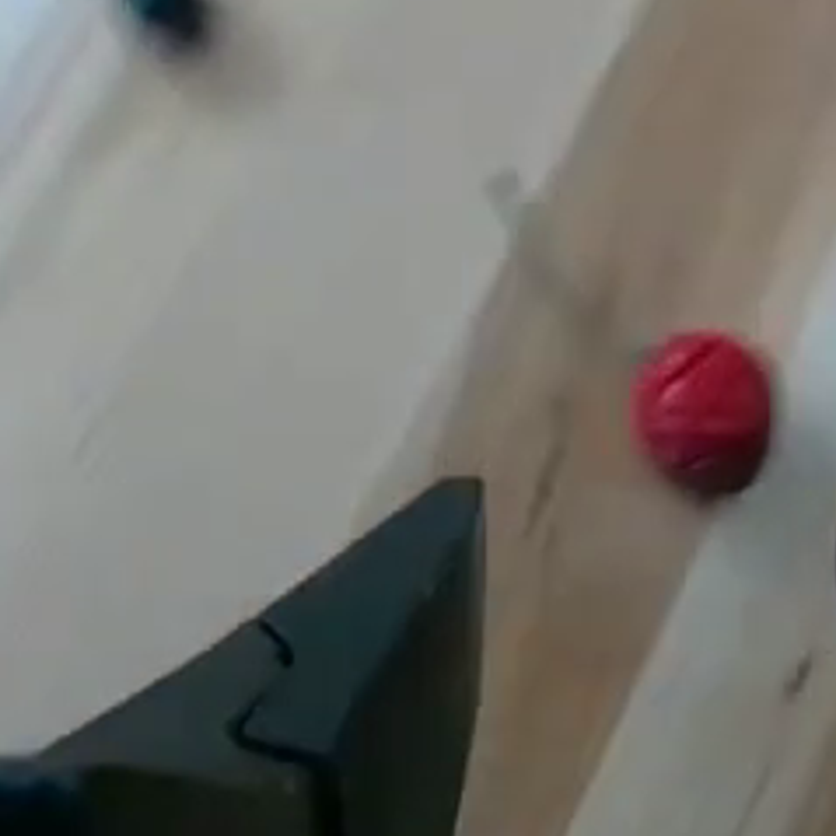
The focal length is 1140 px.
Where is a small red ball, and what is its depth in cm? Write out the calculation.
Pixel: (704, 411)
Endpoints: (701, 330), (701, 501)
Span in pixels = 501 - 330 = 171 px
Actual span ≈ 2.4 cm
Depth = focal length · actual span / span in pixels = 1140 · 2.4 / 171 = 16.0 cm
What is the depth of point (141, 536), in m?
0.158
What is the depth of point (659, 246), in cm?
16.8
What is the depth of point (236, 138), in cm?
17.6
